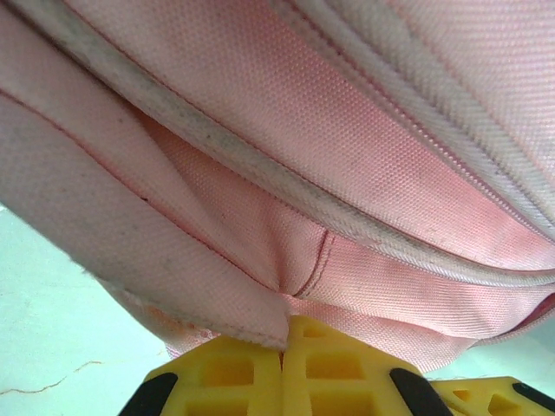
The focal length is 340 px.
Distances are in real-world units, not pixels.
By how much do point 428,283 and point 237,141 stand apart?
7.1 centimetres

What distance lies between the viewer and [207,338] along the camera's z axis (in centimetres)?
8.5

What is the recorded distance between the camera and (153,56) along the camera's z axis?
0.209 ft

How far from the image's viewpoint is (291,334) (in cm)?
8.0

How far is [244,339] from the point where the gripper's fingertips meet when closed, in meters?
0.024

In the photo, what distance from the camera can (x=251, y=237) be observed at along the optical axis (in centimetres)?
8.5

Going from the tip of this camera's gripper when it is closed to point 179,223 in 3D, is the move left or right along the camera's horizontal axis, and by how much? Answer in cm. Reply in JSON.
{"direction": "left", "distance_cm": 2.2}

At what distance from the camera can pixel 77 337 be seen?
0.138m

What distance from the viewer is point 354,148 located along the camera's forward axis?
0.251 ft

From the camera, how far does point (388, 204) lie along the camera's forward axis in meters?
0.084

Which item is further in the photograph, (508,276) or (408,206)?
(508,276)

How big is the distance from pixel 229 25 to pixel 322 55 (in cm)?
1.8

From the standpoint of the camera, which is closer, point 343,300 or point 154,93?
point 154,93

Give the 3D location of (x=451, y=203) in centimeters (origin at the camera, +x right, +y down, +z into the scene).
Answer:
(4.5, -0.1, 8.8)

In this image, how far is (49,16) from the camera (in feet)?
0.198

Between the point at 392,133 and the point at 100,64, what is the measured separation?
0.062 m

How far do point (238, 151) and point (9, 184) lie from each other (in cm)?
4.0

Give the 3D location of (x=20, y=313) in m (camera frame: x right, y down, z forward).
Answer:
(-0.097, 0.040, 0.127)

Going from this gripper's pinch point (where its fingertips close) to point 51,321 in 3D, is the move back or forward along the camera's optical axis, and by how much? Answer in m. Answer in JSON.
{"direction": "forward", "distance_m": 0.038}

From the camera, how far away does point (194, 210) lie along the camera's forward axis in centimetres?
7.4

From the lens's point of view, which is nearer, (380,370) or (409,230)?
(380,370)

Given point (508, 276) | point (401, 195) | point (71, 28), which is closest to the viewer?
point (71, 28)

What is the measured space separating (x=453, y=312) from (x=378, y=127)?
0.228 ft

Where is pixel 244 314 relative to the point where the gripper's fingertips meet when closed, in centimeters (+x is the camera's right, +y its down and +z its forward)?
(-0.9, -1.2, -2.1)

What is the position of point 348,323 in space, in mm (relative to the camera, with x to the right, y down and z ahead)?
(21, 35, 104)

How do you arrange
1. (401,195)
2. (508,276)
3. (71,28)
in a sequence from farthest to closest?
(508,276) > (401,195) > (71,28)
